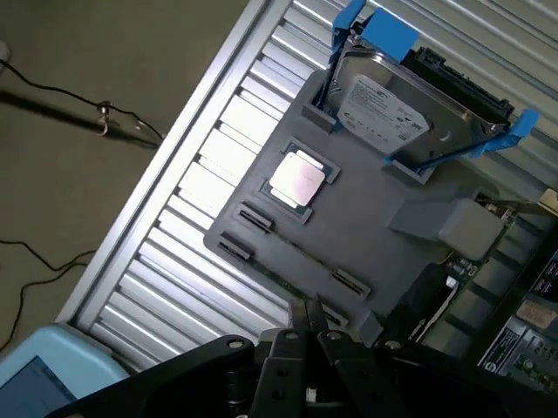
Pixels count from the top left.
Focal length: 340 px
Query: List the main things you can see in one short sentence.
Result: I can see a hard drive in a bracket, a processor, two memory sticks, a grey tray, a slatted metal surface, a pale blue device with a screen, some cables and a black gripper.
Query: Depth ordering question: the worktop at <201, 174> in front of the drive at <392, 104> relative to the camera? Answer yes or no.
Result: No
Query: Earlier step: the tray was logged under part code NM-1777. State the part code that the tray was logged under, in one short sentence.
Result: The tray was logged under part code NM-1777.
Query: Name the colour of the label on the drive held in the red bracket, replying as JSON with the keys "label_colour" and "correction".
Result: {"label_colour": "white", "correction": "The bracket is blue, not red."}
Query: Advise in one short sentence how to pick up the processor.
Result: Grip it gently by its edges and avoid touching the contacts underneath.
